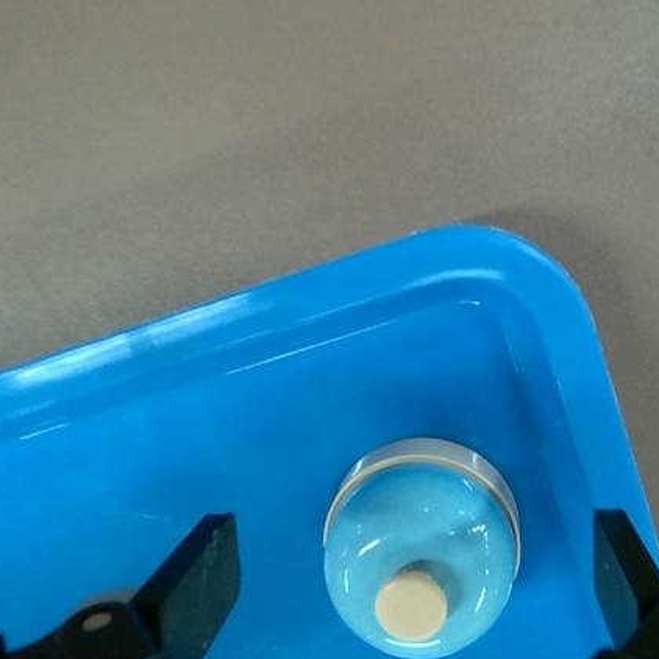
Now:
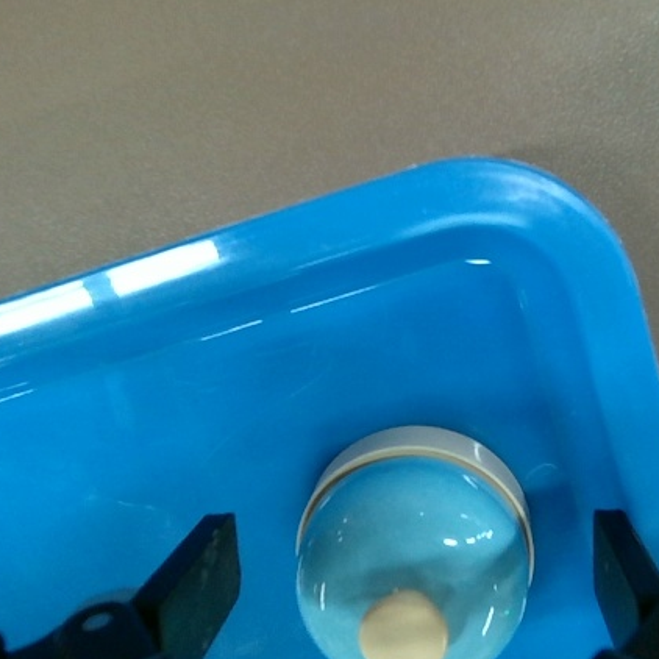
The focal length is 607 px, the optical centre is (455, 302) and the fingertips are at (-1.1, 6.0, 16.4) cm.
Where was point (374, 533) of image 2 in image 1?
[387, 527]
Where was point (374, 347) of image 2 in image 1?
[383, 374]
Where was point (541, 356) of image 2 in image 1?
[523, 380]
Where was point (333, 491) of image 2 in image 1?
[352, 493]
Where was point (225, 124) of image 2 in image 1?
[255, 195]
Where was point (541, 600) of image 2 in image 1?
[529, 585]
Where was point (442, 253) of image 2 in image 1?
[439, 298]
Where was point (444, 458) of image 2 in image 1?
[444, 464]
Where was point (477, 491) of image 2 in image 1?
[472, 491]
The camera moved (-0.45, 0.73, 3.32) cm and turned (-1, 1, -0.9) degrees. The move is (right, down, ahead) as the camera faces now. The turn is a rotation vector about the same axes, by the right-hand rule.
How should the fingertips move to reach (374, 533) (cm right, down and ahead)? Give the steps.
In image 1: (387, 527)
Lens distortion: small
Without the rotation = (387, 527) rotated by (1, -1, 0.9) degrees = (373, 514)
Parallax in y = 514 - 533 = -19 px
Pixels from centre = 514 - 302 = 212 px
Depth = (focal length * move down - pixels from centre * move ahead) / parallax = (607 * 0.73 - 212 * 3.32) / (-19) = (443.11 - 703.84) / (-19) = -260.73 / (-19) = 13.7 cm
Right of the camera = (x - centre x) * depth / focal length = (374 - 455) * 13.7 / 607 = -1.8 cm
Down from the camera = (y - centre y) * depth / focal length = (533 - 302) * 13.7 / 607 = 5.2 cm
Offset = (right, down, depth) - fingertips = (-1.8, 5.2, 13.7) - (-1.1, 6.0, 16.4) = (-0.7, -0.8, -2.7) cm
If I closed now, would that point be between the fingertips? maybe
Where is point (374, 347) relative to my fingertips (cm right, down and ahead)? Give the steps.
In image 1: (383, 374)
Lens distortion: small
Without the rotation = (383, 374) rotated by (1, -1, 0.9) degrees = (371, 362)
Parallax in y = 362 - 347 = 15 px
Pixels from centre = 362 - 302 = 60 px
Depth = (focal length * move down - pixels from centre * move ahead) / parallax = (607 * 0.73 - 60 * 3.32) / 15 = (443.11 - 199.2) / 15 = 243.91 / 15 = 16.3 cm
Right of the camera = (x - centre x) * depth / focal length = (374 - 455) * 16.3 / 607 = -2.2 cm
Down from the camera = (y - centre y) * depth / focal length = (347 - 302) * 16.3 / 607 = 1.2 cm
Offset = (right, down, depth) - fingertips = (-2.2, 1.2, 16.3) - (-1.1, 6.0, 16.4) = (-1.1, -4.8, -0.1) cm
If I closed now, would that point be between the fingertips? no
